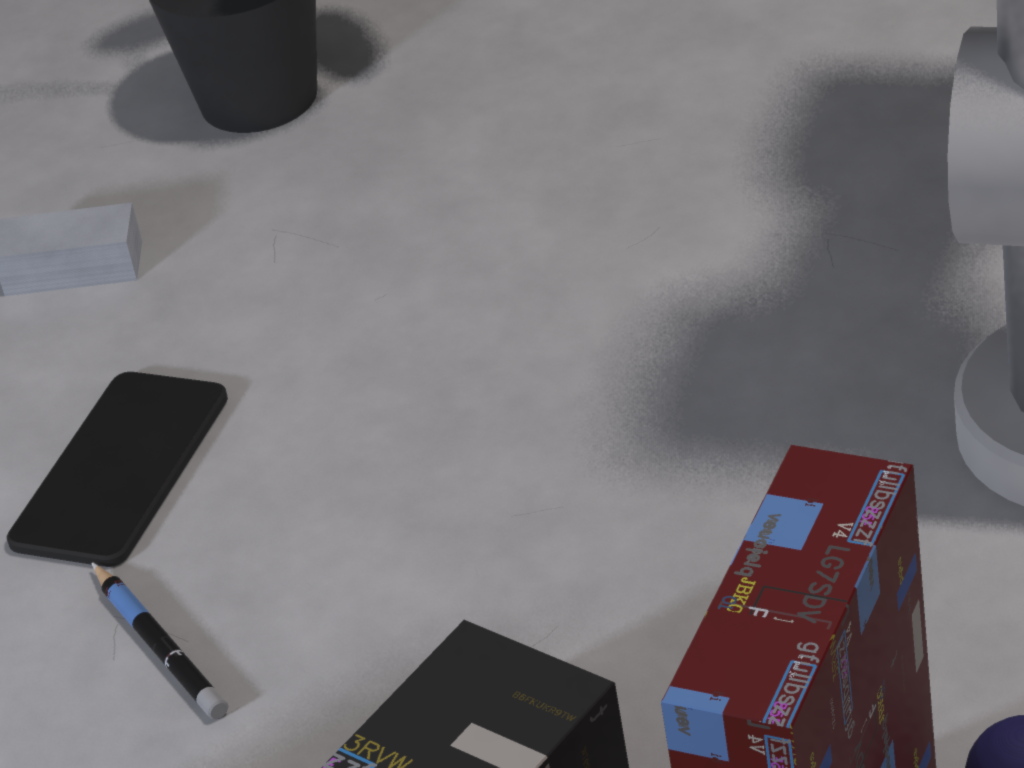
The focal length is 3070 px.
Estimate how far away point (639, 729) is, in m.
1.49
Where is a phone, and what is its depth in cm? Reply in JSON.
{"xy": [117, 469], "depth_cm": 168.6}
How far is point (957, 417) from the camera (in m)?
1.59
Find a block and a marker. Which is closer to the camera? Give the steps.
Block: at (69, 249), depth ~ 181.8 cm
Marker: at (162, 644), depth ~ 156.8 cm
Depths: 156.8 < 181.8
Closer: marker
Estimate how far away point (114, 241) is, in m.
1.82
